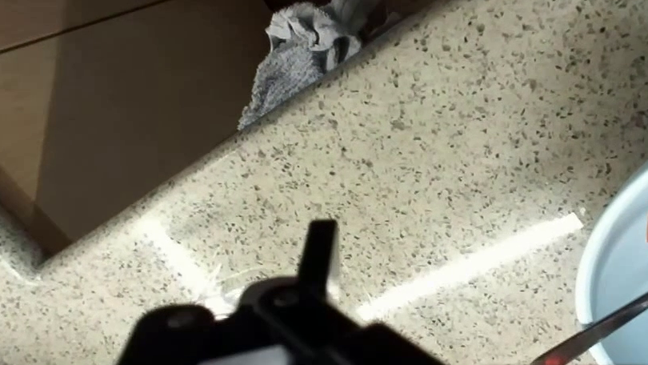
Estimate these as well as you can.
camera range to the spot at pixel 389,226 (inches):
15.4
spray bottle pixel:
not found
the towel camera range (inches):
17.2
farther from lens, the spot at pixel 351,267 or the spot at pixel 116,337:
spot at pixel 116,337
